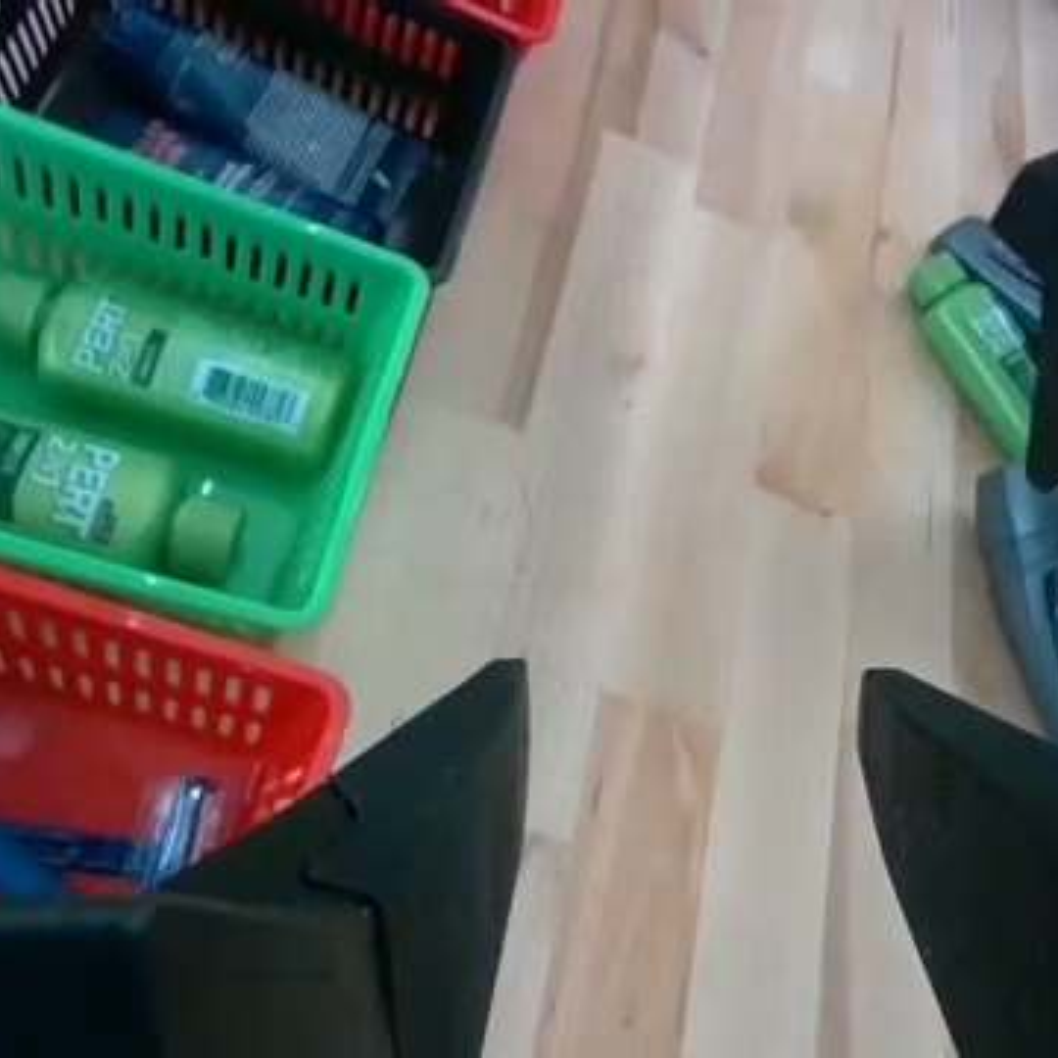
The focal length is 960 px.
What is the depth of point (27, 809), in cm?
23.6
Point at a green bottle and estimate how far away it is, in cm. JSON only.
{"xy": [142, 354], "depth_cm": 26.6}
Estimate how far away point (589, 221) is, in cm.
38.2
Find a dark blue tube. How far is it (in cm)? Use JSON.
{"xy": [245, 104], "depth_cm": 31.8}
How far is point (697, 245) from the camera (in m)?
0.398
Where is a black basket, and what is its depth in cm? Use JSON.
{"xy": [421, 69], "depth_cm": 33.6}
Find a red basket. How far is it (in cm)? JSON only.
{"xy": [77, 703], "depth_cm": 24.6}
